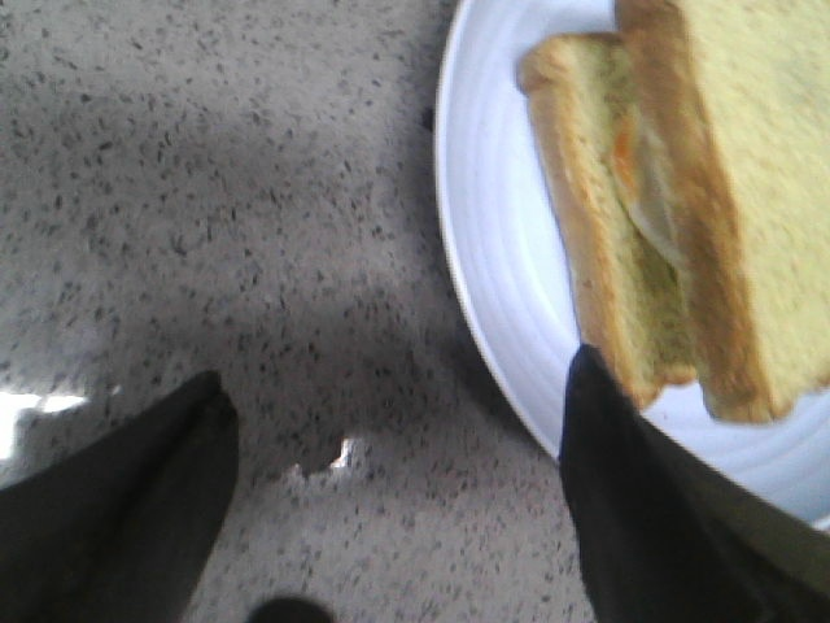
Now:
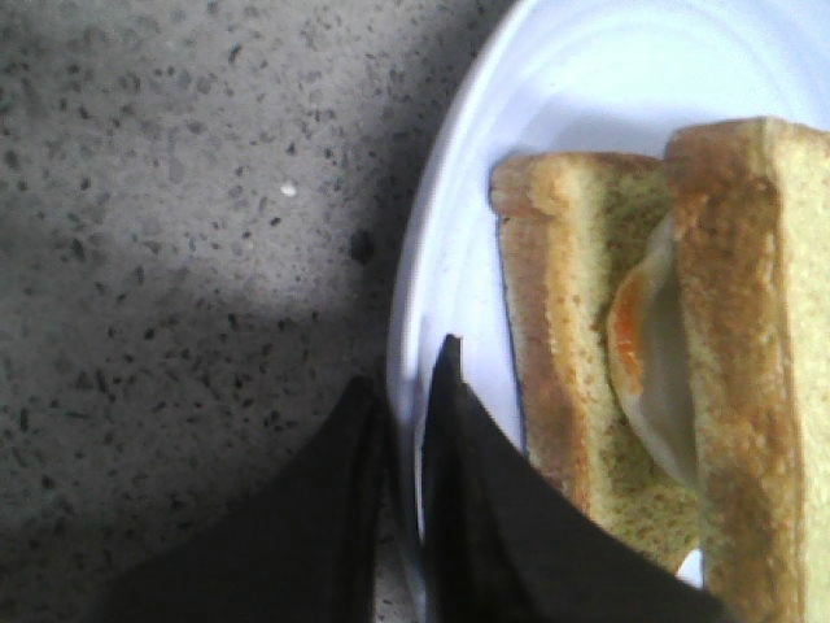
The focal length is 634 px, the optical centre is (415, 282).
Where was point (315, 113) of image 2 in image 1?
[390, 33]
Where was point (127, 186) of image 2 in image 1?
[280, 81]
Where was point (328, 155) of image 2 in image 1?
[401, 59]
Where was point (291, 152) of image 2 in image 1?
[376, 59]
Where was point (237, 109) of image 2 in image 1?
[340, 33]
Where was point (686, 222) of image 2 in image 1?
[633, 53]
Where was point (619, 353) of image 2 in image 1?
[618, 172]
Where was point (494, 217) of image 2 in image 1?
[523, 98]
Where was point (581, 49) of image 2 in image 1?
out of view
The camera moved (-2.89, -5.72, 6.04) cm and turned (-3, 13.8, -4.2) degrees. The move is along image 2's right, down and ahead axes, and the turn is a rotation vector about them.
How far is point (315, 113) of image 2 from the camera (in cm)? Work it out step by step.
Match in image 1: (390, 33)
Lens distortion: small
With the camera's turn undone = (390, 33) rotated by (3, -13.8, 4.2) degrees = (251, -23)
Parallax in y = -23 - 113 = -136 px
Pixels from centre = -23 - 282 = -305 px
Depth = (focal length · move down - pixels from centre · move ahead) / parallax = (634 · (-5.72) - (-305) · 6.04) / (-136) = (-3626.48 - (-1842.2)) / (-136) = -1784.28 / (-136) = 13.1 cm
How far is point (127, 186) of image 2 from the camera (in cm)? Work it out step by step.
Match in image 1: (280, 81)
Lens distortion: small
With the camera's turn undone = (280, 81) rotated by (3, -13.8, 4.2) degrees = (122, 8)
Parallax in y = 8 - 186 = -178 px
Pixels from centre = 8 - 282 = -274 px
Depth = (focal length · move down - pixels from centre · move ahead) / parallax = (634 · (-5.72) - (-274) · 6.04) / (-178) = (-3626.48 - (-1654.96)) / (-178) = -1971.52 / (-178) = 11.1 cm
